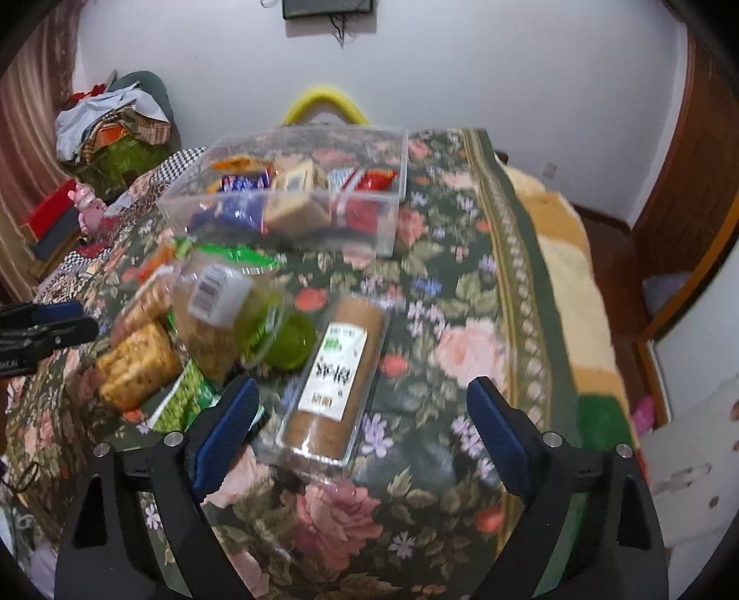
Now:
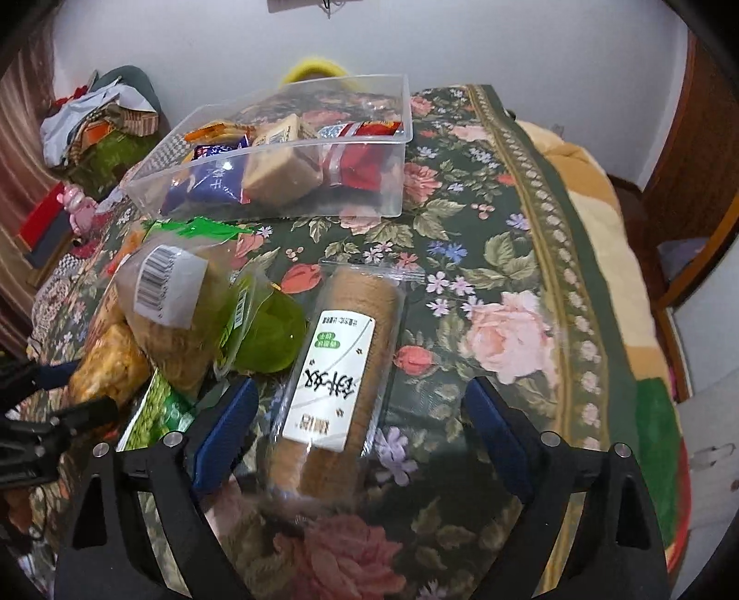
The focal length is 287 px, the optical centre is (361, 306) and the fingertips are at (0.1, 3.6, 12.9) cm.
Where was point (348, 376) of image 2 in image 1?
[347, 369]
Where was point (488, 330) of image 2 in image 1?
[452, 347]
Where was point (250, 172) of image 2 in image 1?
[271, 208]
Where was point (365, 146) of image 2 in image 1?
[367, 199]
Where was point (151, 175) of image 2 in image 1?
[181, 197]
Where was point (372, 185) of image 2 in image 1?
[370, 228]
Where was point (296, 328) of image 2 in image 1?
[308, 336]
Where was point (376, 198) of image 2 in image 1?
[373, 238]
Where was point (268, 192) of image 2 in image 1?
[285, 227]
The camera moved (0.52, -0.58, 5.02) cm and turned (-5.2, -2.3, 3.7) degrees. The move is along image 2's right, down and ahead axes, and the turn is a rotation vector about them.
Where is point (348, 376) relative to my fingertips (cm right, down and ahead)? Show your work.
Same point in image 1: (347, 369)
Lens distortion: small
With the camera's turn undone = (347, 369) rotated by (5.2, 2.3, -3.7) degrees = (362, 343)
Disparity in y = 343 − 376 = -33 px
Pixels from centre = 343 − 306 = 37 px
Depth = (focal length × move down − pixels from centre × move ahead) / disparity = (287 × (-0.58) − 37 × 5.02) / (-33) = (-166.46 − 185.74) / (-33) = -352.2 / (-33) = 10.7 cm
Right of the camera = (x − centre x) × depth / focal length = (348 − 361) × 10.7 / 287 = -0.5 cm
Down from the camera = (y − centre y) × depth / focal length = (376 − 306) × 10.7 / 287 = 2.6 cm
Offset = (right, down, depth) − fingertips = (-0.5, 2.6, 10.7) − (0.1, 3.6, 12.9) = (-0.6, -1.0, -2.2) cm
Would the fingertips close on that exact spot? maybe
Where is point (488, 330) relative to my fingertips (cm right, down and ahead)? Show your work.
Same point in image 1: (452, 347)
Lens distortion: too large to triangulate
Depth ≈ 14.2 cm
Right of the camera ≈ 6.8 cm
Down from the camera ≈ 1.3 cm
Offset = (right, down, depth) − fingertips = (6.8, 1.3, 14.2) − (0.1, 3.6, 12.9) = (6.7, -2.3, 1.3) cm
Would the fingertips close on that exact spot? no
